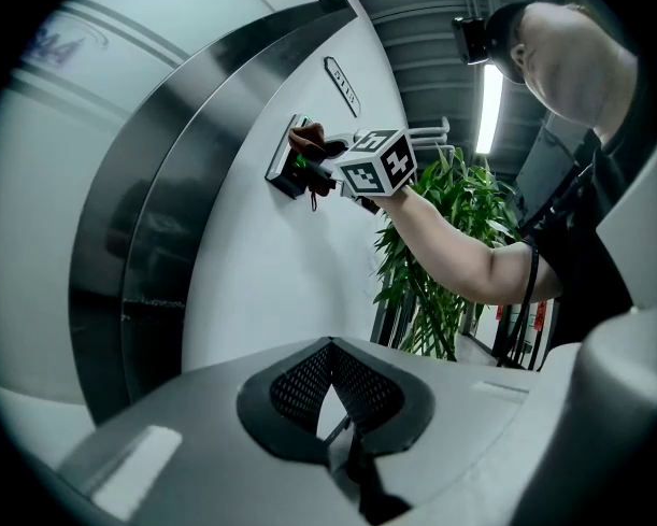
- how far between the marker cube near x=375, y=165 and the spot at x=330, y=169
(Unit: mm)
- 101 mm
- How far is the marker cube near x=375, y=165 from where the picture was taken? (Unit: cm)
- 16.5 cm
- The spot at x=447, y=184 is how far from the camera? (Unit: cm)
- 53.0 cm
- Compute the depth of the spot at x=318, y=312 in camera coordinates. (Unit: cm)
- 46.2 cm
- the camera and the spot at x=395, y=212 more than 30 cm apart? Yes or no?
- No
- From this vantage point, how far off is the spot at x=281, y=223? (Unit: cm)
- 32.3 cm
